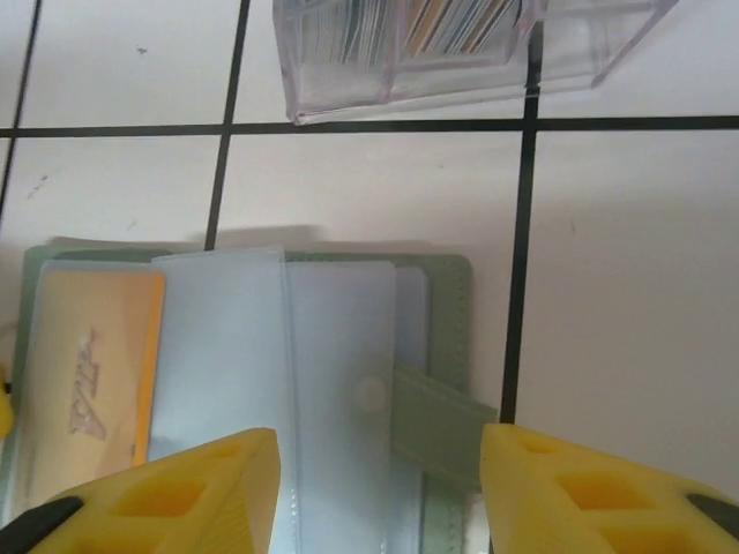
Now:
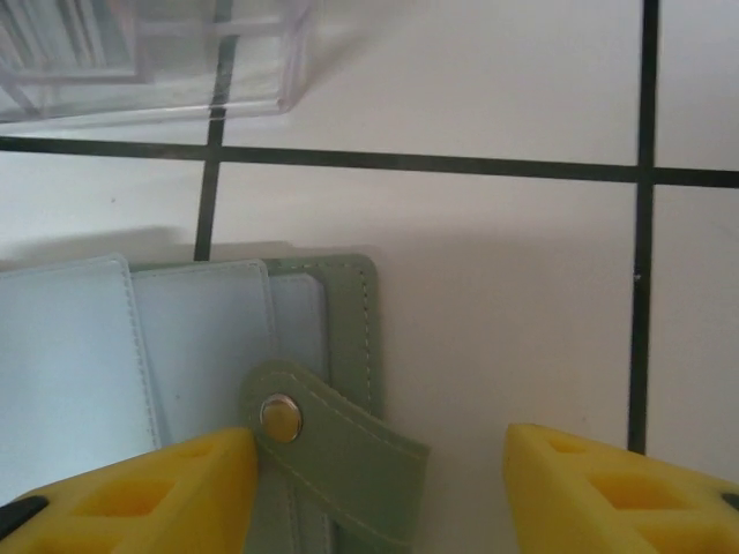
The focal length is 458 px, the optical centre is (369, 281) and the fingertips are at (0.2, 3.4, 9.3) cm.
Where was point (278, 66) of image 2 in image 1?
[590, 47]
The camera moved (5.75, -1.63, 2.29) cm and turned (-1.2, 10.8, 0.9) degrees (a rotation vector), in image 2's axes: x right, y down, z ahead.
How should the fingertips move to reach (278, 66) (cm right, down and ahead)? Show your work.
Same point in image 1: (590, 47)
Lens distortion: small
With the camera's turn undone = (590, 47) rotated by (1.2, -10.8, -0.9) degrees = (490, 49)
Shift in x = 490 - 278 = 212 px
Pixels from centre = 490 - 369 = 121 px
Depth = (focal length * move right - pixels from centre * move ahead) / shift = (458 * 5.75 - 121 * 2.29) / 212 = (2633.5 - 277.09) / 212 = 2356.41 / 212 = 11.1 cm
Right of the camera = (x - centre x) * depth / focal length = (278 - 369) * 11.1 / 458 = -2.2 cm
Down from the camera = (y - centre y) * depth / focal length = (66 - 281) * 11.1 / 458 = -5.2 cm
Offset = (right, down, depth) - fingertips = (-2.2, -5.2, 11.1) - (0.2, 3.4, 9.3) = (-2.4, -8.6, 1.8) cm
Is that point where the fingertips would close? no
